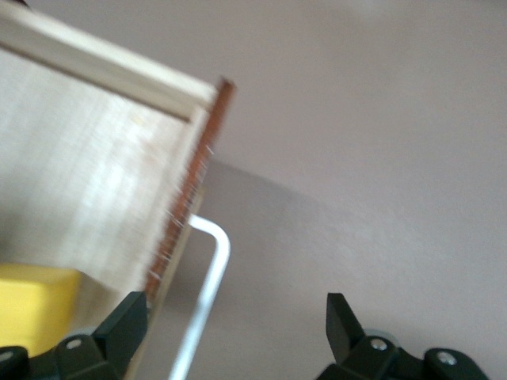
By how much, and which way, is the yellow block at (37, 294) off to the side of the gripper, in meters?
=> That's 0.113 meters to the left.
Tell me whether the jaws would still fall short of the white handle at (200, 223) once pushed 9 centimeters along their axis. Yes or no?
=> no
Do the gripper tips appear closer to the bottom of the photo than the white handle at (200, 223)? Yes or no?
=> Yes.
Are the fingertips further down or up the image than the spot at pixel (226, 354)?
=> In the image, the fingertips appear further up.
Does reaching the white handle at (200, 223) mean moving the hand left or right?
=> From what I can see, left.
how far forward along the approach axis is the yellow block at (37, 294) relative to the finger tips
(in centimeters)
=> Approximately 0.7 centimeters.
